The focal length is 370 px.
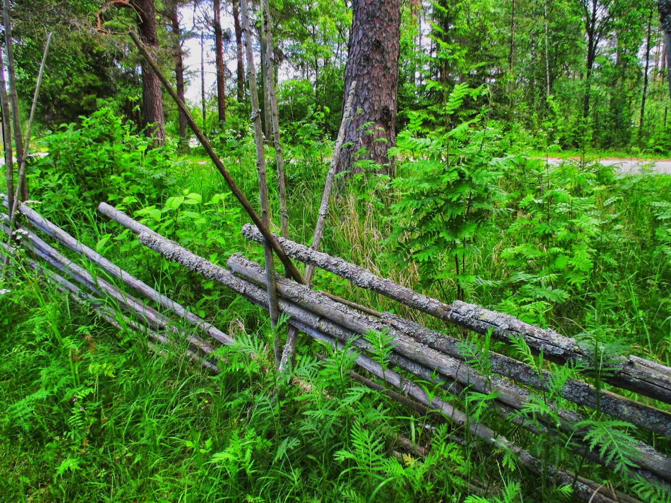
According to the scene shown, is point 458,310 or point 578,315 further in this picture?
point 578,315

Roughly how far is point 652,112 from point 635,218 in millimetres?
20163

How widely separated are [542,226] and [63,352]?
3.51 meters

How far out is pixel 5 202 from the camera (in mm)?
3980

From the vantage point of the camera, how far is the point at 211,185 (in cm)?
504

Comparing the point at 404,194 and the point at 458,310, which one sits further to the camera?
the point at 404,194

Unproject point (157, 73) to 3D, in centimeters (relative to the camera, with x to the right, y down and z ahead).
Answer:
(-77, -77, 160)

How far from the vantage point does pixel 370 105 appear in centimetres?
454

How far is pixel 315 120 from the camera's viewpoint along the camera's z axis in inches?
210

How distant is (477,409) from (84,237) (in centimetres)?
386

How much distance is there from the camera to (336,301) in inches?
92.7

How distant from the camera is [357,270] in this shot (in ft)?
7.05

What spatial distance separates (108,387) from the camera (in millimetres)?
2361

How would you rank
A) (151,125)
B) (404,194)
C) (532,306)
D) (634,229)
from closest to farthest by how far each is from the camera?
(532,306) → (404,194) → (634,229) → (151,125)

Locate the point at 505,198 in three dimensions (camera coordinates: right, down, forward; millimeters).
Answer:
(1175, -369, 2543)

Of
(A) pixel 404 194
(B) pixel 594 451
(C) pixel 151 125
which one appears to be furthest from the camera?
(C) pixel 151 125

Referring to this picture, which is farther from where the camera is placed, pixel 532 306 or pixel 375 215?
pixel 375 215

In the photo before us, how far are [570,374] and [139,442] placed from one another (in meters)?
2.16

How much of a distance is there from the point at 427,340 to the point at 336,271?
2.10ft

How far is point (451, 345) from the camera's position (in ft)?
6.33

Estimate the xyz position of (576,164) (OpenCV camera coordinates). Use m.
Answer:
(3.05, -1.11, 4.67)

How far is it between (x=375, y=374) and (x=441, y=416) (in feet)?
1.36

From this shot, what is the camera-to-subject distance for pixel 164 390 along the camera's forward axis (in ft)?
7.66
